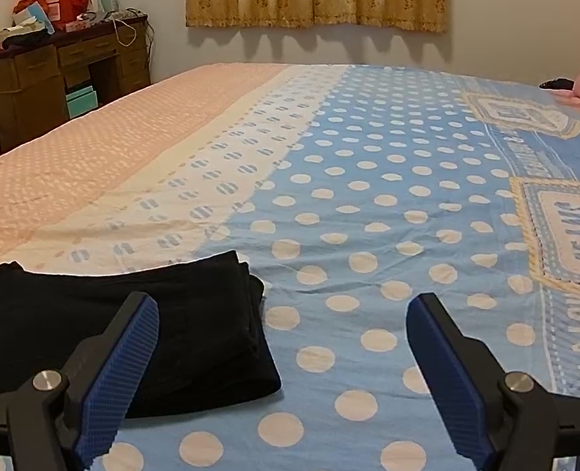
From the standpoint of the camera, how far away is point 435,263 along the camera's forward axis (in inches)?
16.75

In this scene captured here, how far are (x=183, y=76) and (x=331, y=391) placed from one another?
1333 mm

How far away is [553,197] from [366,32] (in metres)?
1.86

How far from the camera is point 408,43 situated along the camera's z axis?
2012mm

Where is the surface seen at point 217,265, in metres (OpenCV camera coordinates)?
(-0.067, 0.029, 0.368)

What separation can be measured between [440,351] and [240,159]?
2.028ft

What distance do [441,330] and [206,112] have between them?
0.91 m

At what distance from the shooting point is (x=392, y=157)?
2.189ft

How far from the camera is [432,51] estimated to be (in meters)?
1.99

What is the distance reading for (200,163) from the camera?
66.2 cm

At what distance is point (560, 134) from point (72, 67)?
7.315 ft

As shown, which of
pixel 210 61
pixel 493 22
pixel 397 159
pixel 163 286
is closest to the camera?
pixel 163 286

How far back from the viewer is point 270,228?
495 millimetres

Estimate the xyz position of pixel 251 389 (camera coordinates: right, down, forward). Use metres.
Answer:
(-0.028, 0.117, 0.289)

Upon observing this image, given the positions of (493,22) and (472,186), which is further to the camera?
(493,22)

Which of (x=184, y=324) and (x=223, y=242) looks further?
(x=223, y=242)

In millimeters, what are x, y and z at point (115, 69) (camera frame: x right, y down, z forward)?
(-1086, -1009, 2182)

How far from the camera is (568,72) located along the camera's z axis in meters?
1.76

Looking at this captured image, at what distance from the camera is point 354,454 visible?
25.1cm

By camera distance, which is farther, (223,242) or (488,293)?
(223,242)

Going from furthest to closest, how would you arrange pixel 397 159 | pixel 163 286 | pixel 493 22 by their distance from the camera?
pixel 493 22 → pixel 397 159 → pixel 163 286

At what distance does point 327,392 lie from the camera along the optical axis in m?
0.30

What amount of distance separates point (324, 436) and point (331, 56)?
7.440 feet
